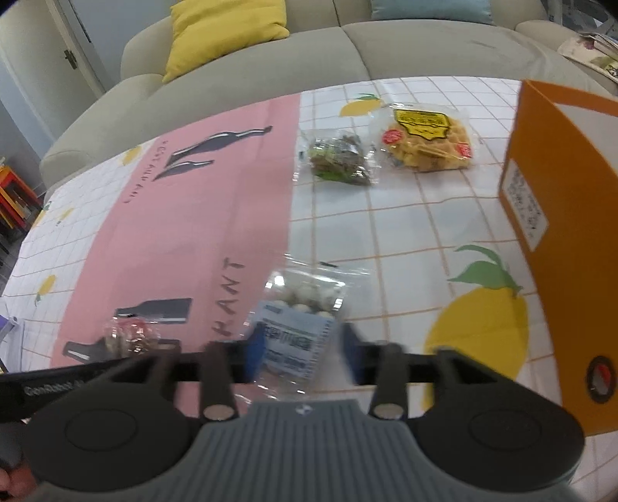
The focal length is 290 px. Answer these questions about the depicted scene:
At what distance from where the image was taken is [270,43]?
25.97 inches

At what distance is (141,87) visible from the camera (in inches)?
33.28

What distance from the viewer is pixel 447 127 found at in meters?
0.243

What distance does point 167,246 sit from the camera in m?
0.281

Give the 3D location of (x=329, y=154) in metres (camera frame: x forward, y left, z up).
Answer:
(0.245, -0.021, 0.094)

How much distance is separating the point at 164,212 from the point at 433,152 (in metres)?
0.300

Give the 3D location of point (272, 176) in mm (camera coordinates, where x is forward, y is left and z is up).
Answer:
(303, 35, 91)

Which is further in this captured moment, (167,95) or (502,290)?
(167,95)

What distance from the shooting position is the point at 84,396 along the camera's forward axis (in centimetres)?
5.0

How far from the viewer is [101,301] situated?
0.263 m

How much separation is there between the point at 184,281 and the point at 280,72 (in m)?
0.488

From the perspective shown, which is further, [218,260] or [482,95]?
[482,95]

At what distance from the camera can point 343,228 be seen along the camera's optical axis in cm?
23.8

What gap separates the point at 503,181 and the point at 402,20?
851 mm

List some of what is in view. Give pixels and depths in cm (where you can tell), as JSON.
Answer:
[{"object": "green-flecked snack bag", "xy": [338, 158], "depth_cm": 24.6}, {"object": "yellow crisp bag", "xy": [427, 145], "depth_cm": 23.3}, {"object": "orange box", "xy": [572, 216]}]

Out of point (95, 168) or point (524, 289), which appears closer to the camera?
point (524, 289)

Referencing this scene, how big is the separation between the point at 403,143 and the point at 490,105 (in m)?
0.217

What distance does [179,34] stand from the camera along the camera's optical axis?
2.436 ft
